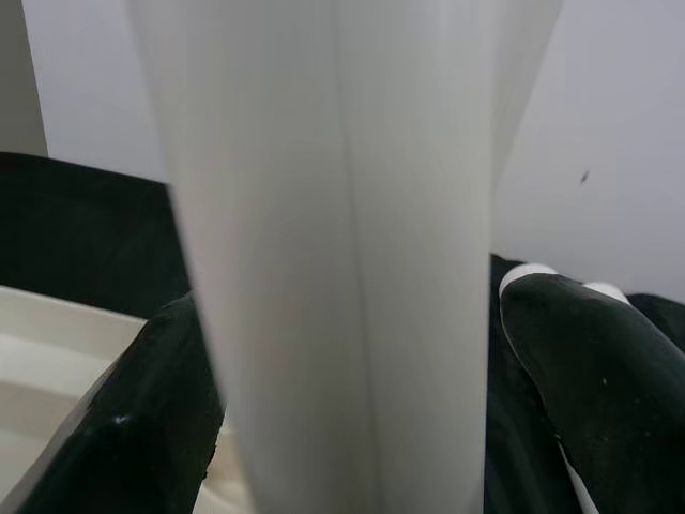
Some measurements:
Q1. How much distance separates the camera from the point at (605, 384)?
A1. 66 mm.

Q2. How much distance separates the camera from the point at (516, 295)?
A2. 92 mm.

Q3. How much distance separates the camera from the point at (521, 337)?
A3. 88 mm.

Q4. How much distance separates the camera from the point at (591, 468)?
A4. 68 mm.

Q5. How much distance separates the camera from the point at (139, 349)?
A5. 69 mm.

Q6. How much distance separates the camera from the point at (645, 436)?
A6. 59 mm.

